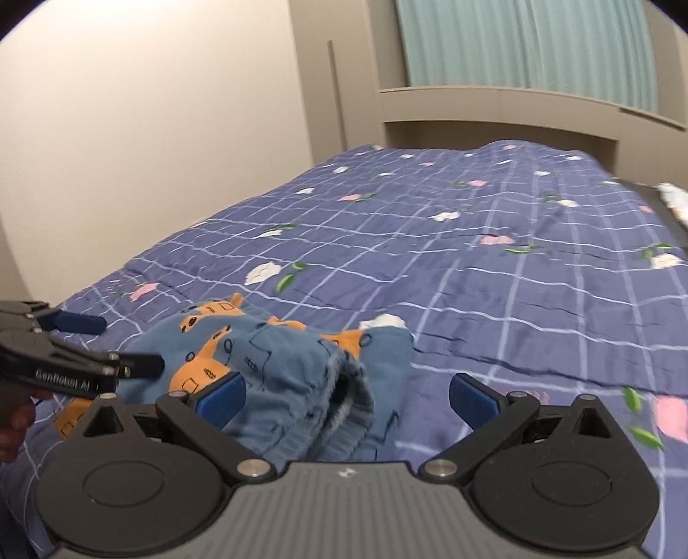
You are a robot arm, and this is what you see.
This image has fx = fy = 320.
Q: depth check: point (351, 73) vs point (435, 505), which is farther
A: Point (351, 73) is the farther one.
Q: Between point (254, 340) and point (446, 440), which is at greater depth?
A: Probably point (254, 340).
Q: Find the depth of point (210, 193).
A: Maybe 1472 mm.
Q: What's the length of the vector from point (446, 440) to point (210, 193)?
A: Best guess: 1639 mm.
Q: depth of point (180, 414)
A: Maybe 73 mm.
